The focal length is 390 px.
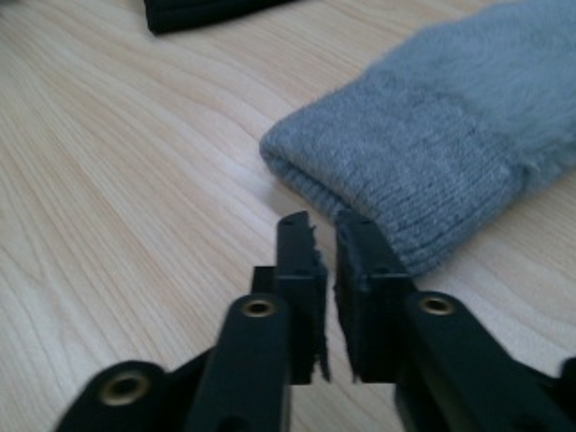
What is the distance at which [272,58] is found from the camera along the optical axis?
215 mm

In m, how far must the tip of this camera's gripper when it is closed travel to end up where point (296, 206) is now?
0.05

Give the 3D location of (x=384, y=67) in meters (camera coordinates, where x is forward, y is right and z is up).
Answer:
(0.163, 0.040, 0.062)

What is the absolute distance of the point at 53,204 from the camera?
0.17 meters

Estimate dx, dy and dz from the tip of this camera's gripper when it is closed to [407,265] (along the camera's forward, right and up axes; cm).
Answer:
(1.1, 2.9, -0.9)

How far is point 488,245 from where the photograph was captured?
0.494 feet

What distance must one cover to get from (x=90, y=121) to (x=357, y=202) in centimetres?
14.6

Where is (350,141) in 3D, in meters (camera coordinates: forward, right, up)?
(0.140, 0.022, 0.027)

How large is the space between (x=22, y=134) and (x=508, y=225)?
0.23 meters

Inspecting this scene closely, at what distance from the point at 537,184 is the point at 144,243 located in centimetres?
15.1

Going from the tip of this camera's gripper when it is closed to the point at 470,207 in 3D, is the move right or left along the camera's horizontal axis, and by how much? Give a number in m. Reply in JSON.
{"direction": "right", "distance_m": 0.050}

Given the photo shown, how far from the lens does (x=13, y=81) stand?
21.7 cm

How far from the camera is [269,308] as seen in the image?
0.07 m

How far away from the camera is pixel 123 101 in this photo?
204mm

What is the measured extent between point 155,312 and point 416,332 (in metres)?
0.11

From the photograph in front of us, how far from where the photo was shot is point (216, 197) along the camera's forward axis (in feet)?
0.56

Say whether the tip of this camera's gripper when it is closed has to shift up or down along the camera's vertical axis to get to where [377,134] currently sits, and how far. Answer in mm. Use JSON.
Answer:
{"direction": "up", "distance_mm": 36}

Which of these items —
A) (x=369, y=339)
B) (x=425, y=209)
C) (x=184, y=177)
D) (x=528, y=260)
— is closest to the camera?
(x=369, y=339)

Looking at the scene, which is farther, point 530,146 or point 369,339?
point 530,146

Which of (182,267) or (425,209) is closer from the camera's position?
(425,209)

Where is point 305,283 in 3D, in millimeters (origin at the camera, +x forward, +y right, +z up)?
(74, 3, -13)

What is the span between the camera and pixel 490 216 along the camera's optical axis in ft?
0.43

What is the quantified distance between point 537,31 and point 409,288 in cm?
14.5

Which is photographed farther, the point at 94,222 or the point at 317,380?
the point at 94,222

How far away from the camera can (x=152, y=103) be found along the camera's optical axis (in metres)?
0.20

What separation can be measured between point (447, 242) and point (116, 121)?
6.49 inches

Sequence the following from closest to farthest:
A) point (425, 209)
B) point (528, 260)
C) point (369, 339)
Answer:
point (369, 339) → point (425, 209) → point (528, 260)
